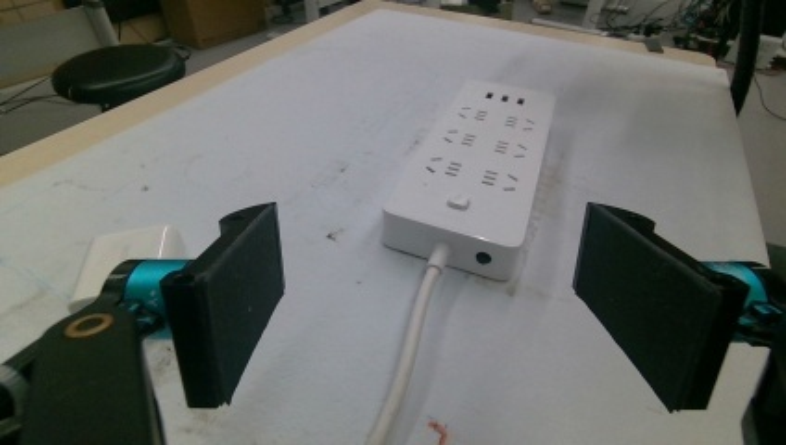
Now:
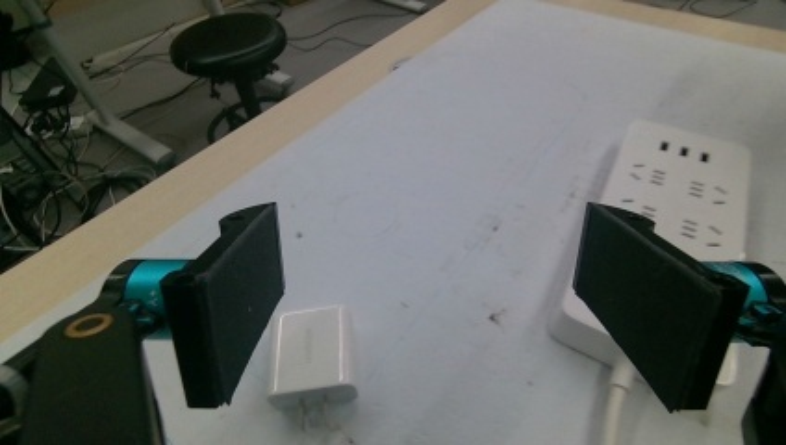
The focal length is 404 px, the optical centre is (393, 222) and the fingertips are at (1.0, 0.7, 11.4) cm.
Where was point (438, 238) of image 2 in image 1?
[286, 181]
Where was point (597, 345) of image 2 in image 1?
[422, 242]
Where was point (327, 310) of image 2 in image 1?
[151, 230]
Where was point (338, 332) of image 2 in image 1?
[159, 246]
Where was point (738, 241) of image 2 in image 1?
[539, 153]
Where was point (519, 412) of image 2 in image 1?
[346, 306]
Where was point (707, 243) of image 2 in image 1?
[514, 155]
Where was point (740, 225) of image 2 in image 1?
[542, 142]
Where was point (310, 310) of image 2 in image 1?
[133, 231]
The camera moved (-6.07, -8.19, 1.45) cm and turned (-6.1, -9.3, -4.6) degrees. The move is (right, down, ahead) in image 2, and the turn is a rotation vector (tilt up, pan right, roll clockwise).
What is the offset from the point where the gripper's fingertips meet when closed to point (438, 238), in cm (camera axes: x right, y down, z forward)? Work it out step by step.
Match in image 1: (286, 181)
Lens distortion: small
With the camera's turn undone = (286, 181) rotated by (6.1, 9.3, 4.6) degrees = (358, 133)
Shift in y = 133 − 238 = -105 px
Pixels from centre = 133 − 222 = -89 px
Depth = (focal length × move down − pixels from centre × move ahead) / shift = (404 × (-8.19) − (-89) × 1.45) / (-105) = (-3308.76 − (-129.05)) / (-105) = -3179.71 / (-105) = 30.3 cm
Right of the camera = (x − centre x) × depth / focal length = (438 − 393) × 30.3 / 404 = 3.4 cm
Down from the camera = (y − centre y) × depth / focal length = (238 − 222) × 30.3 / 404 = 1.2 cm
From the fingertips = (right, down, depth) − fingertips = (3.4, 1.2, 30.3) − (1.0, 0.7, 11.4) = (2.4, 0.5, 18.9) cm
Between the fingers? no
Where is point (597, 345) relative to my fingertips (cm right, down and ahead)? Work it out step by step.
Match in image 1: (422, 242)
Lens distortion: small
With the camera's turn undone = (422, 242) rotated by (6.1, 9.3, 4.6) degrees = (489, 204)
Shift in y = 204 − 345 = -141 px
Pixels from centre = 204 − 222 = -18 px
Depth = (focal length × move down − pixels from centre × move ahead) / shift = (404 × (-8.19) − (-18) × 1.45) / (-141) = (-3308.76 − (-26.1)) / (-141) = -3282.66 / (-141) = 23.3 cm
Right of the camera ≈ 11.9 cm
Down from the camera ≈ 7.2 cm
From the fingertips = (right, down, depth) − fingertips = (11.9, 7.2, 23.3) − (1.0, 0.7, 11.4) = (10.9, 6.5, 11.9) cm
Between the fingers? no
